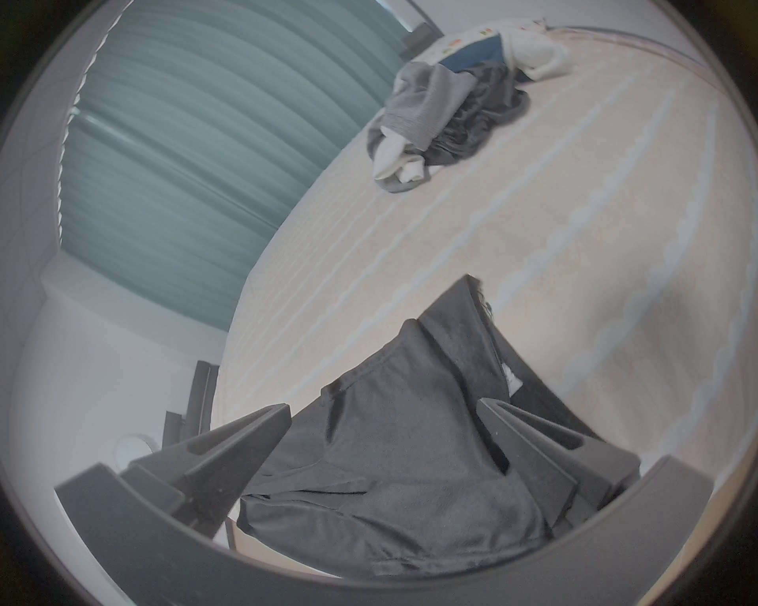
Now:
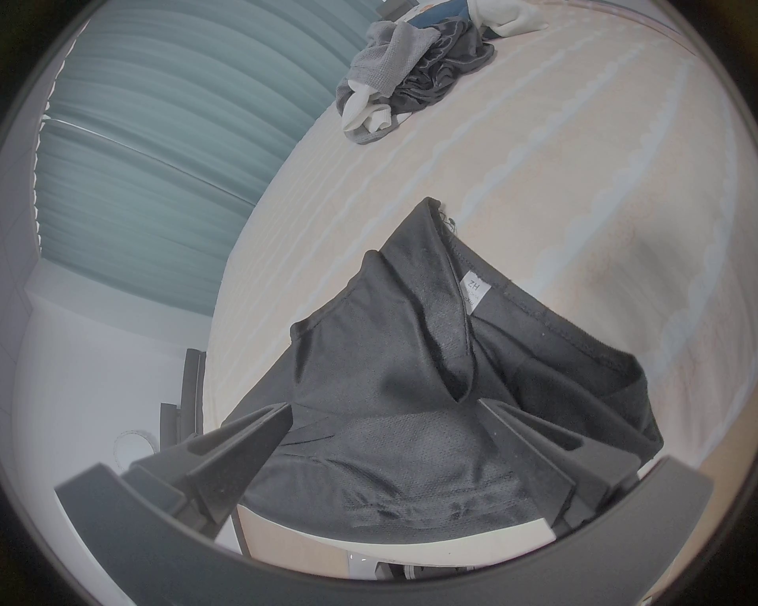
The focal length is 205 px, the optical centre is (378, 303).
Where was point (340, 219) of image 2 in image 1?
[371, 275]
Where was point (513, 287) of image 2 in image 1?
[543, 386]
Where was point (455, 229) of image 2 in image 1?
[491, 315]
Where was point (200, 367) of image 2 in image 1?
[209, 380]
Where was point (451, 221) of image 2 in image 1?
[488, 306]
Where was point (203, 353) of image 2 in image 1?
[213, 367]
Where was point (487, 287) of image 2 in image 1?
[519, 382]
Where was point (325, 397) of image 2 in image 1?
[354, 460]
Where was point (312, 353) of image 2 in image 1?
[341, 414]
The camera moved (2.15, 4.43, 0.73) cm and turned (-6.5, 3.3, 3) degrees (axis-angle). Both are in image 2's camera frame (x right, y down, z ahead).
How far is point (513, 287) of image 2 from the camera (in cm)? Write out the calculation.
Same point in image 1: (543, 386)
Lens distortion: too large to triangulate
Depth by eye: about 10.6 cm
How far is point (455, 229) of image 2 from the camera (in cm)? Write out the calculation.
Same point in image 1: (491, 315)
Lens distortion: too large to triangulate
Depth by eye: about 14.3 cm
